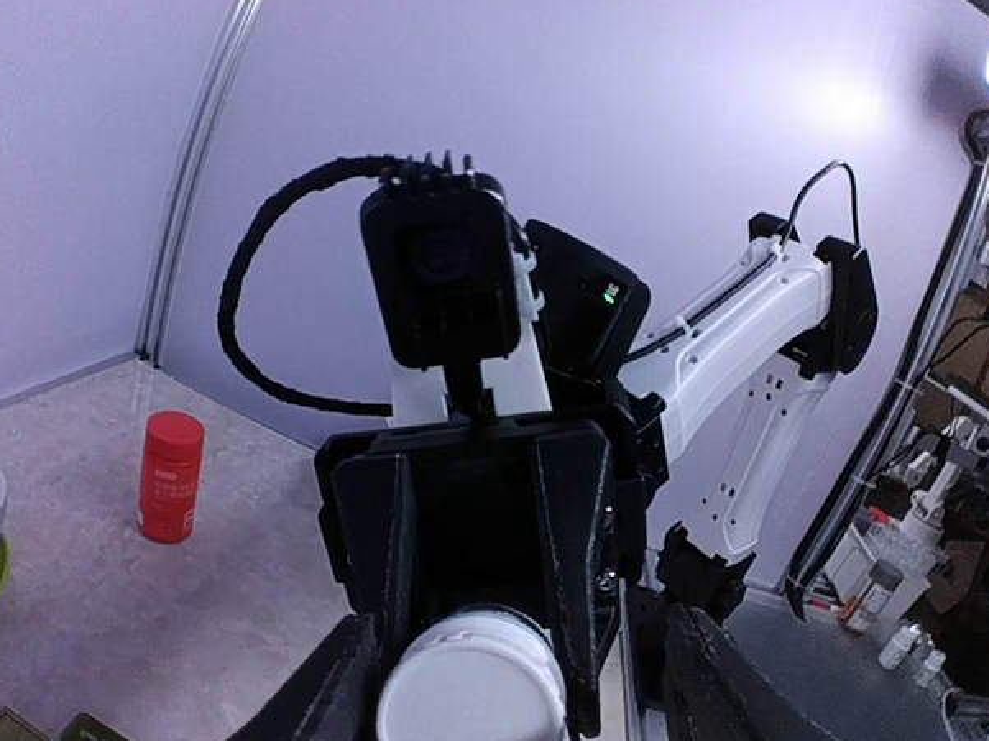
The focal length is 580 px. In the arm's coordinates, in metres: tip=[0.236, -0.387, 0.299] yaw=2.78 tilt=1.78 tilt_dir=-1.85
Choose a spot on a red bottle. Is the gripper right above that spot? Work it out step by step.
Red bottle: pixel (174, 441)
Where the gripper would land: (521, 639)
Error right in the image ≈ -0.228 m
Error up in the image ≈ 0.297 m
Image right, in the arm's axes = (cos(yaw), sin(yaw)) = (cos(2.78), sin(2.78)) = (-0.935, 0.354)
Image up, in the arm's axes = (-sin(yaw), cos(yaw)) = (-0.354, -0.935)
Move = error right * image right + error up * image up = -0.228 * (-0.935, 0.354) + 0.297 * (-0.354, -0.935) = (0.108, -0.358) m
Goal = tip + move = (0.236, -0.387) + (0.108, -0.358) = (0.344, -0.745) m
Length of the move = sqrt(0.108^2 + (-0.358)^2) = 0.374 m
Lined up (within 0.02 m)? 0.374 >= 0.02, so no
